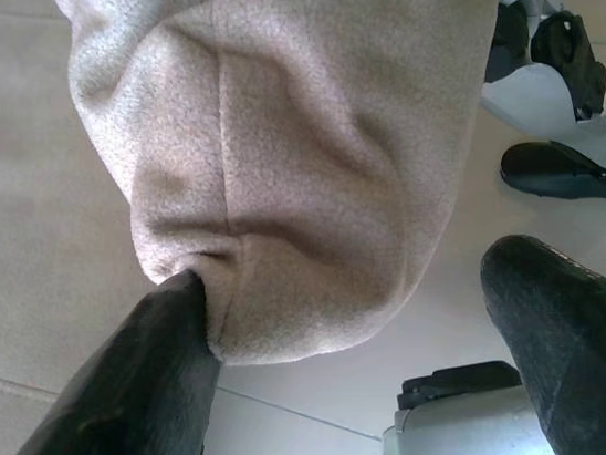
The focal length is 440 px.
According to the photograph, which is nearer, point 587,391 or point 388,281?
point 587,391

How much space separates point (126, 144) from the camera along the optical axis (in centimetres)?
10.7

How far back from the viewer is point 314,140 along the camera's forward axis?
9.6 cm

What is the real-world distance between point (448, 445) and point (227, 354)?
0.177m

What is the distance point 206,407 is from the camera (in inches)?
3.20

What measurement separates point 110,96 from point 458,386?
0.233 m

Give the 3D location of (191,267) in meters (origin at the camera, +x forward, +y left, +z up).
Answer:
(0.087, 0.021, -0.008)

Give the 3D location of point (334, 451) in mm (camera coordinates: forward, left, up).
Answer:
(586, -42, -293)

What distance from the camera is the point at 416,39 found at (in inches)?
4.15

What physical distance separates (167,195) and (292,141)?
0.093 feet

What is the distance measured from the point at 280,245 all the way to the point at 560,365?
54 mm

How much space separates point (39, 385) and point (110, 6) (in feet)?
0.880

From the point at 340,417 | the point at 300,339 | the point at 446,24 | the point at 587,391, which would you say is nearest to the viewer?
the point at 587,391

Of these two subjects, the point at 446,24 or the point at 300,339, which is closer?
the point at 300,339

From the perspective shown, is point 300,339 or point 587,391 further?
point 300,339

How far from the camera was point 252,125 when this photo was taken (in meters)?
0.091

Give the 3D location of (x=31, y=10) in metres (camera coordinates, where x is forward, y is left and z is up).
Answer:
(0.388, 0.232, 0.186)

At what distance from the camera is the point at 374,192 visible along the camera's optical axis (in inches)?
3.82

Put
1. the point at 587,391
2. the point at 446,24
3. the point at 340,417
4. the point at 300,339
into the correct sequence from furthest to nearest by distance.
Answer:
1. the point at 340,417
2. the point at 446,24
3. the point at 300,339
4. the point at 587,391

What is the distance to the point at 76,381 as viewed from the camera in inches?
2.56

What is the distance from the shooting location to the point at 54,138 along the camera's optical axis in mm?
338

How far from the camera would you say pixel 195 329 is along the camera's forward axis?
76 millimetres

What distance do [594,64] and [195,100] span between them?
0.436 meters
